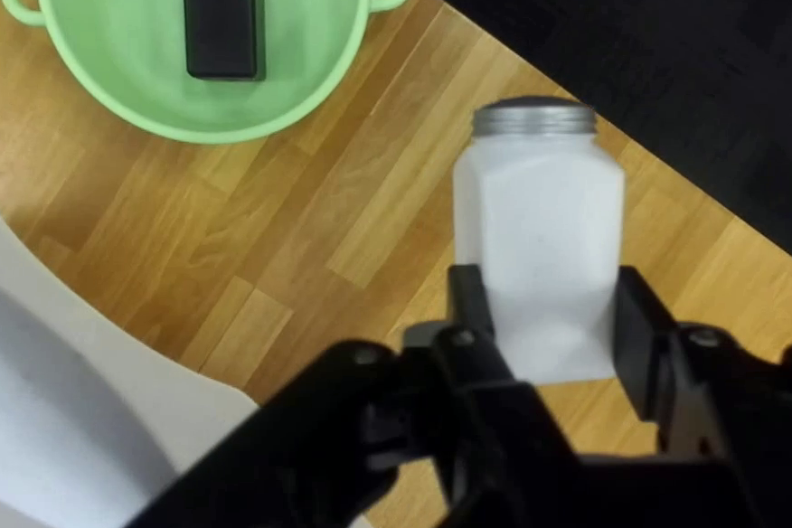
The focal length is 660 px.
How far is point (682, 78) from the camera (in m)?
1.19
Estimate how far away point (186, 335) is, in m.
0.40
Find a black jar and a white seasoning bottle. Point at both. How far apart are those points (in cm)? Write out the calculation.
Black jar: at (221, 20), depth: about 33.5 cm
White seasoning bottle: at (539, 209), depth: about 15.3 cm
Gap across the image: about 16.5 cm
Depth gap = 33.5 - 15.3 = 18.2 cm
Total distance = sqrt(gap across the image^2 + depth gap^2) = sqrt(16.5^2 + 18.2^2) = 24.6 cm
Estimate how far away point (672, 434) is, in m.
0.12
